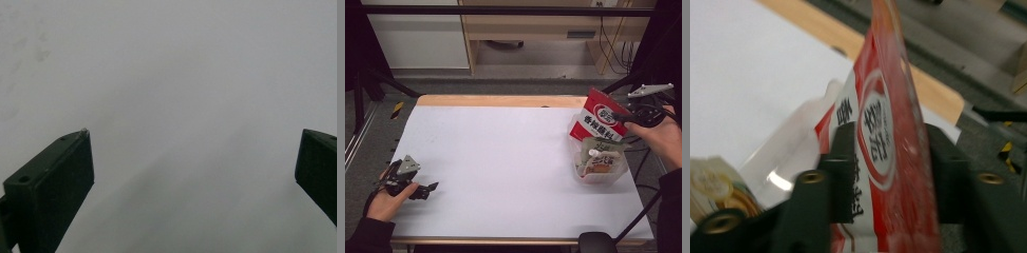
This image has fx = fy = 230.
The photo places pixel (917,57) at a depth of 132.9 cm.
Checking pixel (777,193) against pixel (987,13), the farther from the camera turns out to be pixel (987,13).
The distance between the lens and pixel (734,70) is 34.2 cm.
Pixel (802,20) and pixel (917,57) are 101.2 cm apart.
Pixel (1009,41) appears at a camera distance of 156.8 cm.
